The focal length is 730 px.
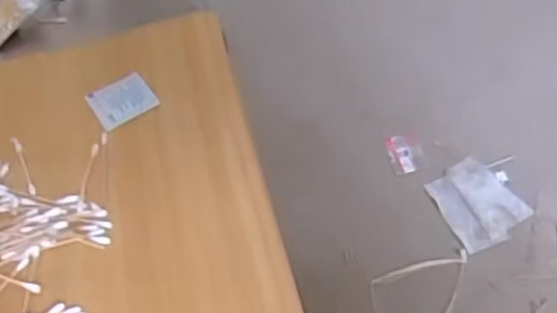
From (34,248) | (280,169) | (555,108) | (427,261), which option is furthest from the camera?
(280,169)

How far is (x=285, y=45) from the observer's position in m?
1.537

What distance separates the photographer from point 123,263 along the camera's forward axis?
1.666 feet

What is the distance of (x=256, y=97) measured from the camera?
151.9 cm

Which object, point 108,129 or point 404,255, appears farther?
point 404,255

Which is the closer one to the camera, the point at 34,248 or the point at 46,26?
the point at 34,248

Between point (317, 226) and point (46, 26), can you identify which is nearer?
point (46, 26)

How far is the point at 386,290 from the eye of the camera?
1.052m

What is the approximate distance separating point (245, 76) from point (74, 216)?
3.312 feet

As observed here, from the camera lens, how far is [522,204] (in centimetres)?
111.5

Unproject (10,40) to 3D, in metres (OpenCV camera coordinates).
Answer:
(-0.290, -0.125, 0.791)

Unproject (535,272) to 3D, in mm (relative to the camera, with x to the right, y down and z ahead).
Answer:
(368, 165, 1038)

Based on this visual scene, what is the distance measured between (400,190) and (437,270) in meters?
0.167

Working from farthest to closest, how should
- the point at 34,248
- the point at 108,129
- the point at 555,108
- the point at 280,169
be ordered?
the point at 280,169
the point at 555,108
the point at 108,129
the point at 34,248

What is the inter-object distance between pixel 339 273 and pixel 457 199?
0.233 meters

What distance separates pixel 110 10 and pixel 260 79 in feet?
2.215

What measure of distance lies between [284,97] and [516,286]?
676mm

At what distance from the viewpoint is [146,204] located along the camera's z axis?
54.5 centimetres

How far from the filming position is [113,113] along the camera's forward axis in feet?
2.009

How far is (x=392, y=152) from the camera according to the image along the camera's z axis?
4.109ft

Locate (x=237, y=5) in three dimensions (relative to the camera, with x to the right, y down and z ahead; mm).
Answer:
(-82, -305, 1483)

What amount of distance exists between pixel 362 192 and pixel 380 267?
0.155 meters

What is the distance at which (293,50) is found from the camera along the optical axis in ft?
5.061
